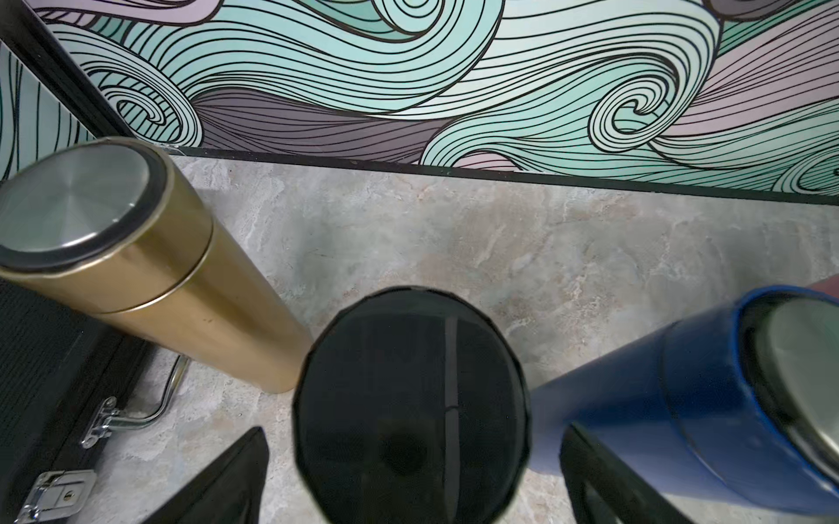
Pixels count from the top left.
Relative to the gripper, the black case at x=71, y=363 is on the left.
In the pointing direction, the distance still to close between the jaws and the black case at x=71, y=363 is 4 in.
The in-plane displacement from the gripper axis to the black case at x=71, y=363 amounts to 11 in to the left and 3 in down.
